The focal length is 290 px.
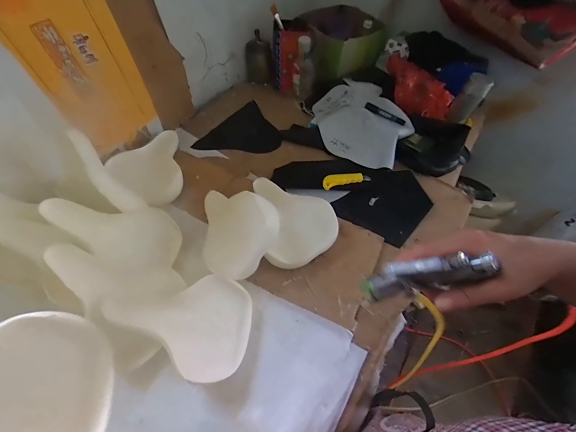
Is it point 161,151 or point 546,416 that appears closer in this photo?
point 161,151

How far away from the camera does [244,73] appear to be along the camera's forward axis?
3.589 ft

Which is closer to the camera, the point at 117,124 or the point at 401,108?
the point at 117,124

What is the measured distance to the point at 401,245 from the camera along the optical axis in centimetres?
71.4

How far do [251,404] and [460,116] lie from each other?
0.991 metres

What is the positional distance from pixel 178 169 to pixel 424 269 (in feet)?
2.167

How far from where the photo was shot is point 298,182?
0.782 metres

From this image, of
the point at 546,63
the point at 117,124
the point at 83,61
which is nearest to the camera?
the point at 83,61

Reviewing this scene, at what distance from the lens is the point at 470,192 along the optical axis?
1.217 m

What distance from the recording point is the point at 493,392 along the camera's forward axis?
3.707ft

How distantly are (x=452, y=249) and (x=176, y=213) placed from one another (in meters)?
0.627

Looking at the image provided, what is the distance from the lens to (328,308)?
624 millimetres

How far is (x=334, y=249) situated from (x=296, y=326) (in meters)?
0.197

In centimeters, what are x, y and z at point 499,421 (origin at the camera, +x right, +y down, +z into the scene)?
(18.8, 18.3, 25.4)

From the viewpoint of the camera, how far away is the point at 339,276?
661mm

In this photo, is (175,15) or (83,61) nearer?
(83,61)

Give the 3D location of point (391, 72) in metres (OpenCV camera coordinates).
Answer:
(0.327, -0.449, 0.920)

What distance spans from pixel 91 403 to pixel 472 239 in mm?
451

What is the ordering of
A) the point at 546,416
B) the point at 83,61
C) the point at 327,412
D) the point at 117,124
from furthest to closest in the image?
the point at 546,416
the point at 117,124
the point at 83,61
the point at 327,412

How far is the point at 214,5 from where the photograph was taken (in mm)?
875

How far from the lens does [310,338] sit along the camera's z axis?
59.0 centimetres

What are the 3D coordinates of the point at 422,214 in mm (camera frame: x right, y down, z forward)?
(353, -2, 760)

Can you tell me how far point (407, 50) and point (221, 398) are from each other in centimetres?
110.9
